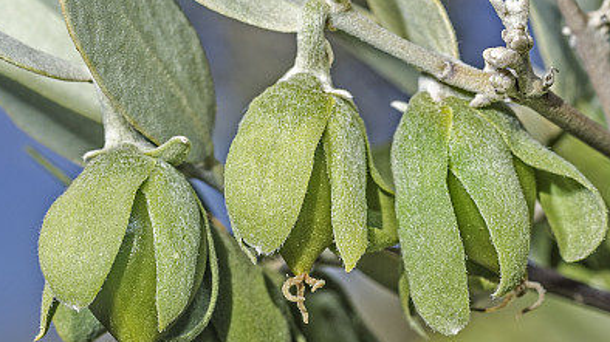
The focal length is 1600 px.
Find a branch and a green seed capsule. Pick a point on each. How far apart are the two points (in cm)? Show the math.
Branch: at (477, 84), depth ≈ 16.3 cm
Green seed capsule: at (479, 203), depth ≈ 15.9 cm
Difference in the image plane ≈ 1.2 cm
Depth difference = 16.3 − 15.9 = 0.4 cm
Distance = √(difference in the image plane² + depth difference²) = √(1.2² + 0.4²) = 1.3 cm
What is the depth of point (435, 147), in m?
0.161
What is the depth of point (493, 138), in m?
0.162
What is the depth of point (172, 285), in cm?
15.7
